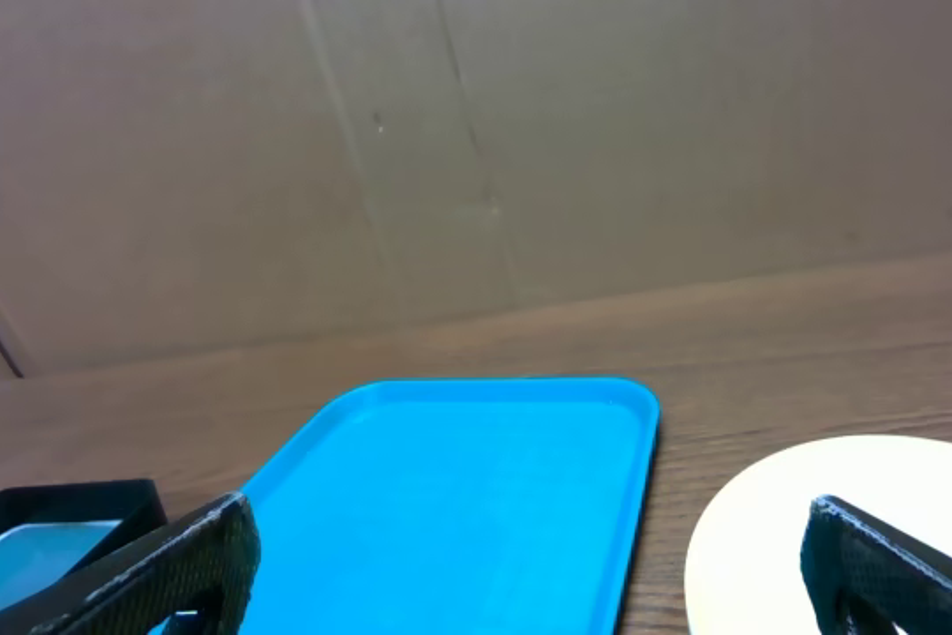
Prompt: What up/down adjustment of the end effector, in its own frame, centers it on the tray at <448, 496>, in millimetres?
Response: 201 down

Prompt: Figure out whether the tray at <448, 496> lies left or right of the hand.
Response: left

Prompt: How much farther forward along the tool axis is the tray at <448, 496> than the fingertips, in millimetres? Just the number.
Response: 230

